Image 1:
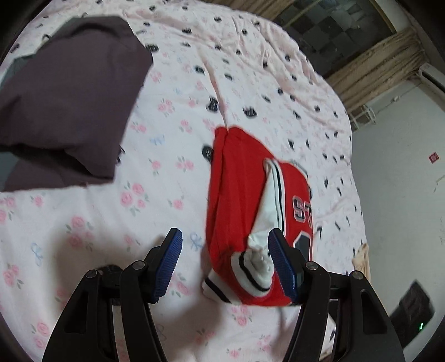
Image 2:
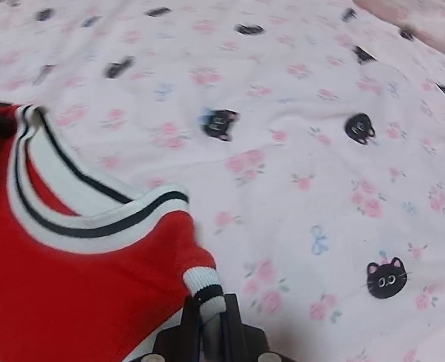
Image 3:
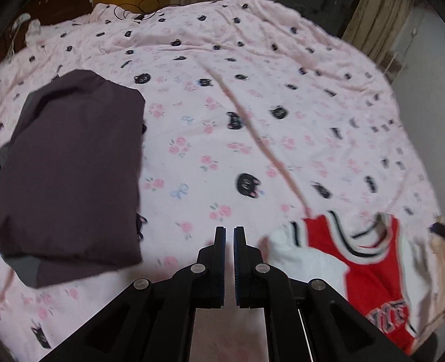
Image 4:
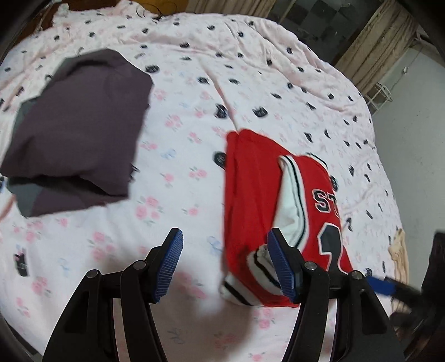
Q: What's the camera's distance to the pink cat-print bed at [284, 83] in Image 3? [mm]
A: 378
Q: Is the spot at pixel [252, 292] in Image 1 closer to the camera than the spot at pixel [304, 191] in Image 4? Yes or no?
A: yes
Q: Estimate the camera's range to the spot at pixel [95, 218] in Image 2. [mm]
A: 153
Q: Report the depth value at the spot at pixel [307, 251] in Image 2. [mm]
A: 173
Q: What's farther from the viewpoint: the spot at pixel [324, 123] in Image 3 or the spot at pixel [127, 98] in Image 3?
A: spot at pixel [324, 123] in Image 3
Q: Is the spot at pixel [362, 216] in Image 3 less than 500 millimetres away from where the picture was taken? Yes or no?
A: yes
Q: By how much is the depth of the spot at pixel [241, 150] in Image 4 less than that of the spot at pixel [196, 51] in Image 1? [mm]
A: 123
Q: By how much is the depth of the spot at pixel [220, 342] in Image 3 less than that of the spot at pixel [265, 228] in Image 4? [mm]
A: 66
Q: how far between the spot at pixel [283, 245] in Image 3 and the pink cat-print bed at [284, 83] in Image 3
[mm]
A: 390
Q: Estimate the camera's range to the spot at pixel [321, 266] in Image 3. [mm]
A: 118
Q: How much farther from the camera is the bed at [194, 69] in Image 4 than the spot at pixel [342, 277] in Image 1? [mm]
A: 284
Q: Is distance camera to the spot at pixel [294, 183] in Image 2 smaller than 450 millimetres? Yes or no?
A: yes
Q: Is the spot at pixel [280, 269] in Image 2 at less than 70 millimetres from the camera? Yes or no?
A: no
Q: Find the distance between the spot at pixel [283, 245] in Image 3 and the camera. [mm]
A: 137
